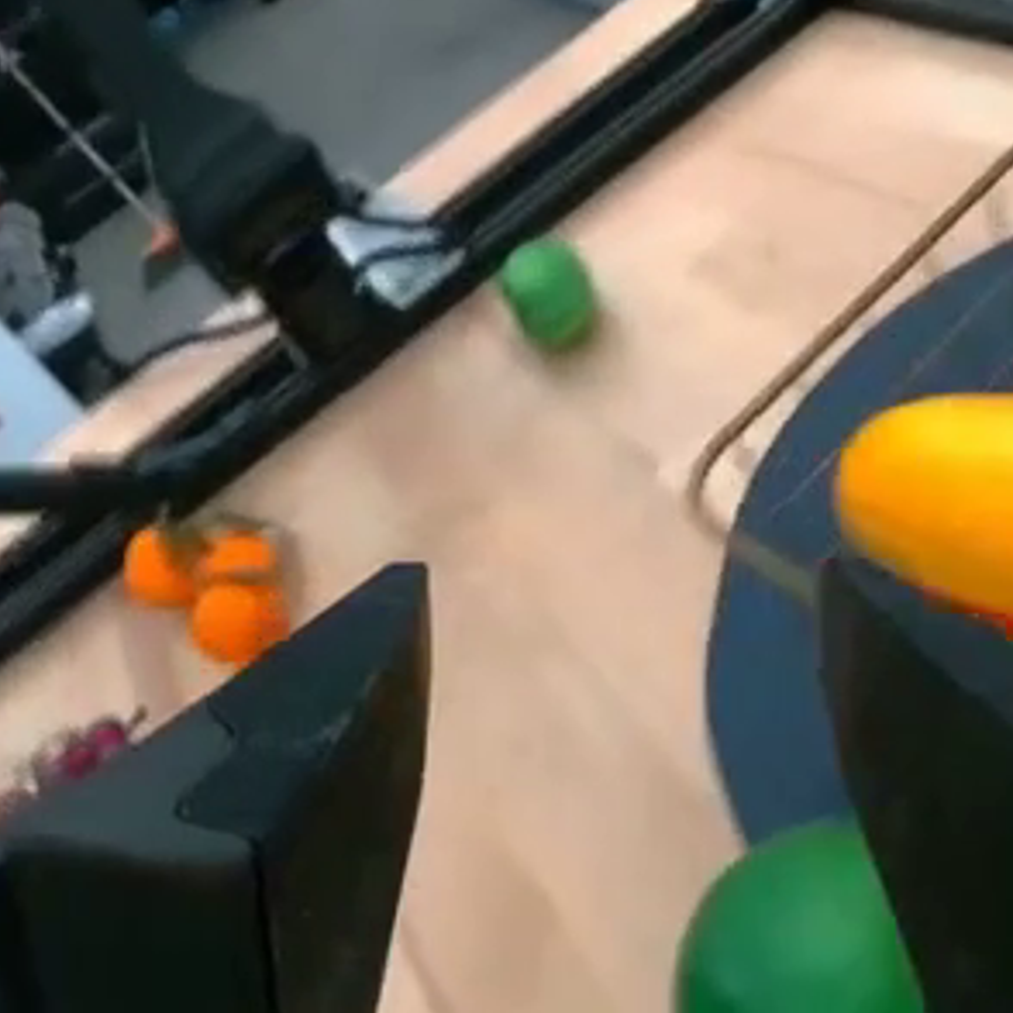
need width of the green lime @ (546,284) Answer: 42 millimetres
